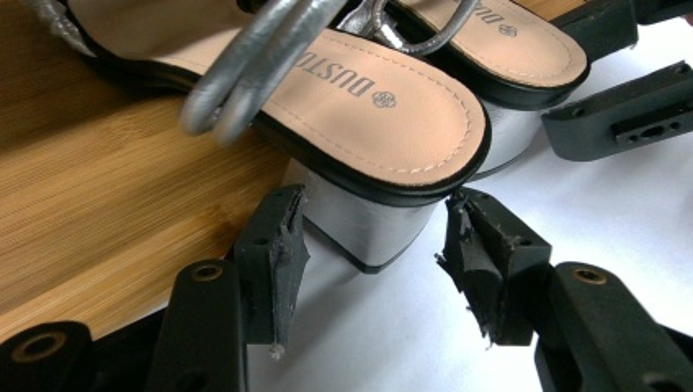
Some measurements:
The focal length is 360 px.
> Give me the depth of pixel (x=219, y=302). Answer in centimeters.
6.0 centimeters
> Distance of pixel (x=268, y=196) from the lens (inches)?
3.7 inches
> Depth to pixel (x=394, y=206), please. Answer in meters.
0.092 meters
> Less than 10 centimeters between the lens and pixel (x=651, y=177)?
no
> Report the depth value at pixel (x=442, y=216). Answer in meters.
0.157 meters
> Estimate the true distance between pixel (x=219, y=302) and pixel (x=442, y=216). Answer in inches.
4.6 inches
